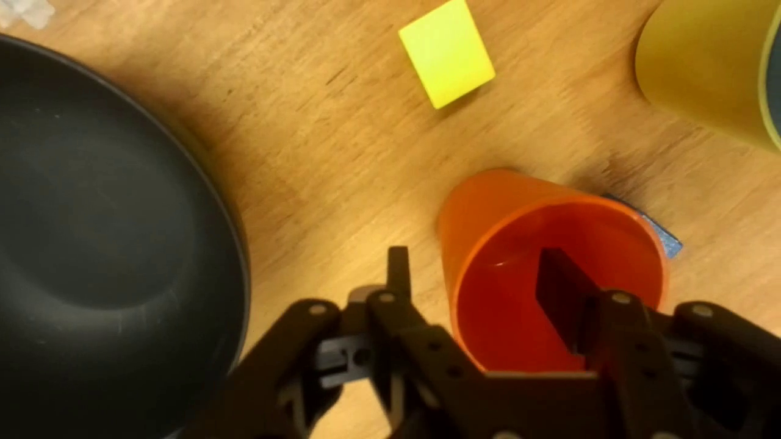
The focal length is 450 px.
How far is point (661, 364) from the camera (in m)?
0.091
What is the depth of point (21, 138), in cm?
19.7
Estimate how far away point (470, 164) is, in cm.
22.3
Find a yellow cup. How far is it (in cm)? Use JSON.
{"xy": [701, 67], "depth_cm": 16.2}
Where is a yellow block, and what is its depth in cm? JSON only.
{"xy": [449, 55], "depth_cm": 17.6}
